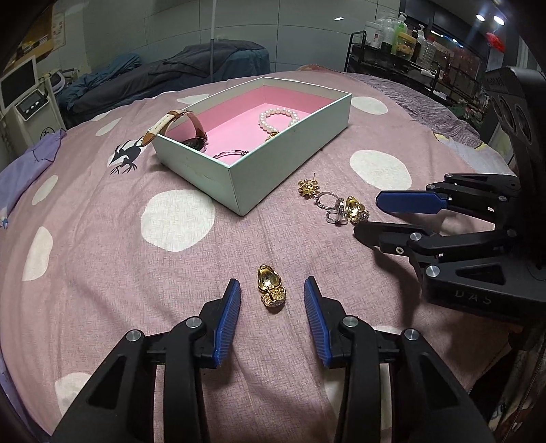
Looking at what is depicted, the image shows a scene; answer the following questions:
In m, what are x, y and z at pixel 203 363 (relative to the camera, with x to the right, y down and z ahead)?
(-0.026, 0.050, 0.064)

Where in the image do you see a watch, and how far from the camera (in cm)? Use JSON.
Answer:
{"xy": [191, 136], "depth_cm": 23.6}

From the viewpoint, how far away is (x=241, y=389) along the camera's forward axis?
8.8 centimetres

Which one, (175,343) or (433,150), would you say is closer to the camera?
(175,343)

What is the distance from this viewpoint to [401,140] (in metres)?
0.223

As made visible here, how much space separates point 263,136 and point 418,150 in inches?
7.95

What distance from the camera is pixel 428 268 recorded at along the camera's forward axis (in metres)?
0.074

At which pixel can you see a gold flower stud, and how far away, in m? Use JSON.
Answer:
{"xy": [307, 187], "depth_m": 0.172}

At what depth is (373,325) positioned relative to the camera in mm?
107

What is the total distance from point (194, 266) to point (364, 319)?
11.5 cm

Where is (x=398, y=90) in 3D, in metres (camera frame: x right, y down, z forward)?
(0.334, -0.372, 0.391)

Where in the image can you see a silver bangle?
[232,152]

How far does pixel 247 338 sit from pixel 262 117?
263 mm

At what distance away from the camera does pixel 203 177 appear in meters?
0.157

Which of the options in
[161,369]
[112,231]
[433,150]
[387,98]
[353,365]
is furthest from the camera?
[387,98]

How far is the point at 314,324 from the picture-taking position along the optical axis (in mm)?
91

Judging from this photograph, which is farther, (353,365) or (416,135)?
(416,135)

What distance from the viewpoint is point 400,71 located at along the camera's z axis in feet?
1.732

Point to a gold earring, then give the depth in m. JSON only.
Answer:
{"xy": [271, 288], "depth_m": 0.120}

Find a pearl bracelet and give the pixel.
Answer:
[278, 116]

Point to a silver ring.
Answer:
(334,212)

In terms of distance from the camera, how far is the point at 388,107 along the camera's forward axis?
28.4cm

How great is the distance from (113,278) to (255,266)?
110 millimetres
